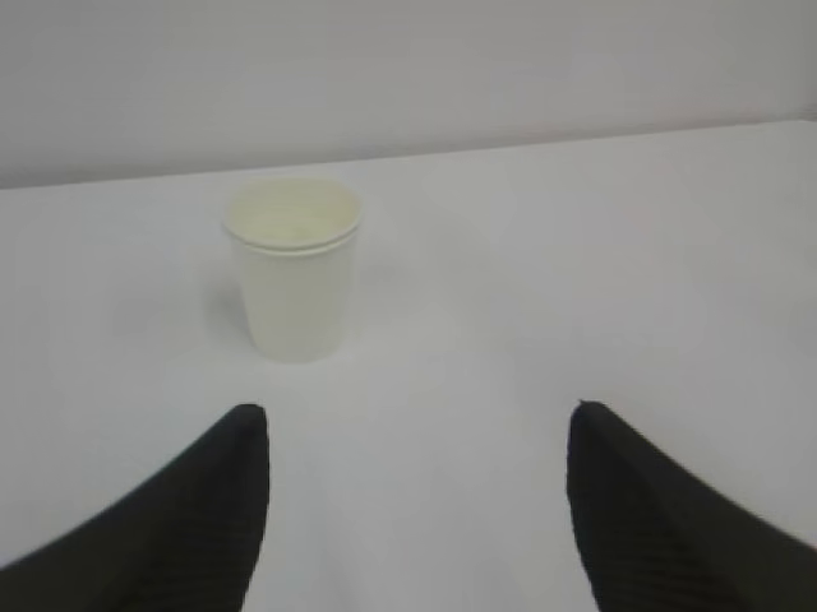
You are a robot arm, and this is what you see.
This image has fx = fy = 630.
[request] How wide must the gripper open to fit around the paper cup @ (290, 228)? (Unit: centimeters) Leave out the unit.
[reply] 5.7
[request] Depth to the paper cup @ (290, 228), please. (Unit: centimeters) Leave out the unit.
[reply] 34.1
